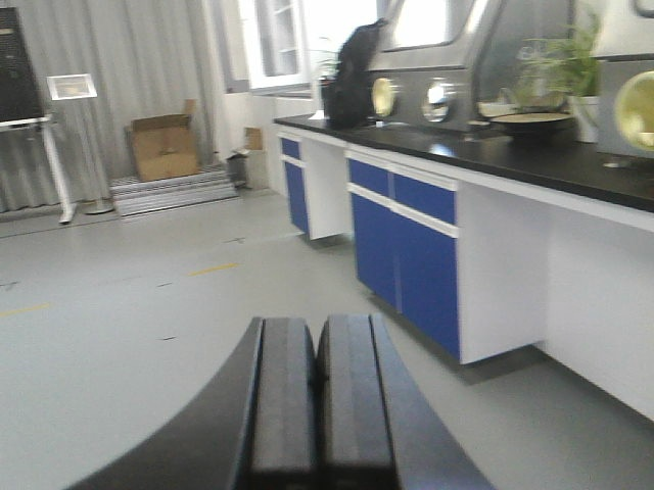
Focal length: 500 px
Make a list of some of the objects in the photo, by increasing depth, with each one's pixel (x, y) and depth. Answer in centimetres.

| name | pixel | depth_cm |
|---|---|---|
| black pan | [529, 125] | 141.6 |
| green potted plant | [568, 66] | 144.3 |
| blue and white cabinet | [406, 231] | 178.7 |
| black bag | [348, 102] | 221.5 |
| blue and white cabinet | [315, 166] | 282.3 |

